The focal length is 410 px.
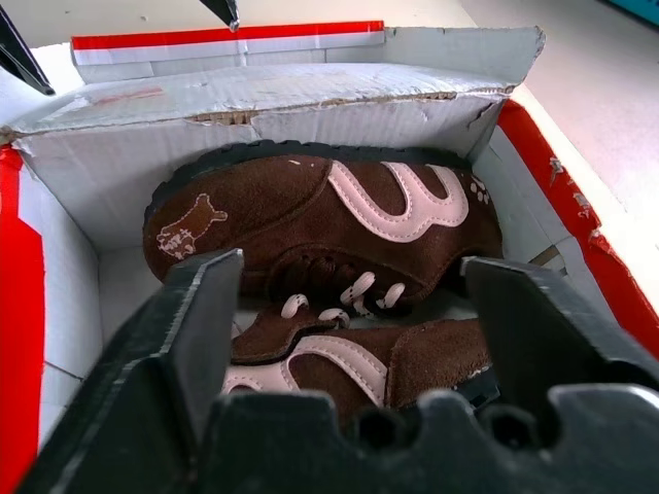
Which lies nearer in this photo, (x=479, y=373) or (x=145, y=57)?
(x=479, y=373)

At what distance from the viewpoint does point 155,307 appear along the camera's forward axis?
2.67 inches

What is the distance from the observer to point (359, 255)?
0.544ft

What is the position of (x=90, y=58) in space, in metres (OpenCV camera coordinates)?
(-0.131, -0.105, 0.226)

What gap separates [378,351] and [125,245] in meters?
0.134

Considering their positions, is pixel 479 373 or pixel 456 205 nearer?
pixel 479 373

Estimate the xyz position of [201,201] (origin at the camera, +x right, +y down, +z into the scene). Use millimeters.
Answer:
(-47, -17, 155)

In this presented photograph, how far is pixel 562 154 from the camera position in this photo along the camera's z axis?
0.534 ft

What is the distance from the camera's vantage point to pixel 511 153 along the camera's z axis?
0.187 metres

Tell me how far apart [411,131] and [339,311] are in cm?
9.2

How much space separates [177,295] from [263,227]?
8.9cm

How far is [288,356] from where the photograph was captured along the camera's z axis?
14.6 centimetres

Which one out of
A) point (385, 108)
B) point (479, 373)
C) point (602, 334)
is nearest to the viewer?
point (602, 334)

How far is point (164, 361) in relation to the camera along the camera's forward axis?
6.0 cm

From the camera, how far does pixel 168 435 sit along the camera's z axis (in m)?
0.063

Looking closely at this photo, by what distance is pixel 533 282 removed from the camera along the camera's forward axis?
0.076 meters

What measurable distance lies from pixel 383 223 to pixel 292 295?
0.158 ft

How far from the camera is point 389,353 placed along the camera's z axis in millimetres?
141

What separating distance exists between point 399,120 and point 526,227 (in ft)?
0.243

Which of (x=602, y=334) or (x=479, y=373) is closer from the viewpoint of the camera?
(x=602, y=334)

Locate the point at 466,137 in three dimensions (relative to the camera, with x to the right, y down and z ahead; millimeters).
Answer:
(72, -54, 203)

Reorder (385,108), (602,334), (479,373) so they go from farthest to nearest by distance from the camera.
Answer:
(385,108), (479,373), (602,334)
